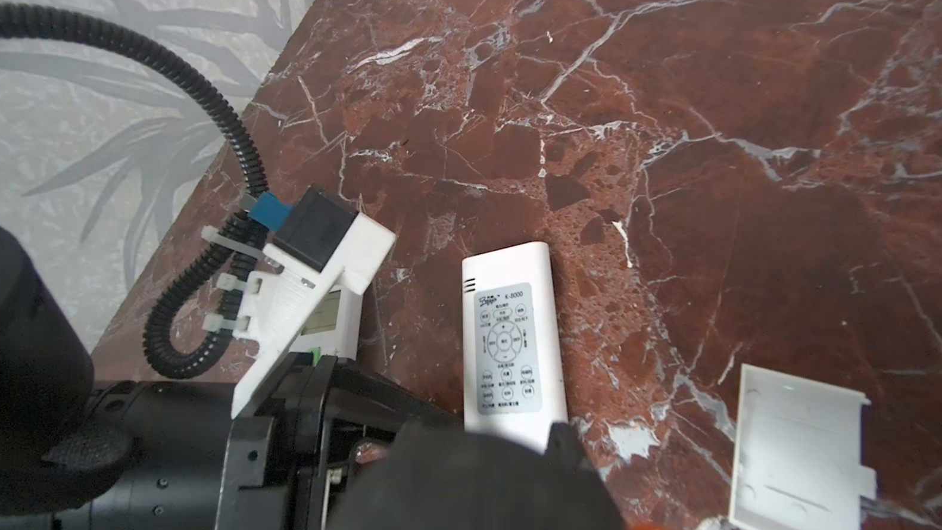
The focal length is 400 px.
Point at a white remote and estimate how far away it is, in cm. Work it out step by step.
Pixel: (514, 372)
Endpoints: (463, 355), (558, 344)
Size in pixels = √((558 − 463)² + (355 − 344)²) = 96 px
Real size ≈ 5.2 cm
Distance = focal length × real size / size in pixels = 400 × 5.2 / 96 = 21.7 cm
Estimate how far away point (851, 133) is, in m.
0.192
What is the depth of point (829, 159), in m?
0.192
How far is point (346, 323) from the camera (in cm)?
27.3
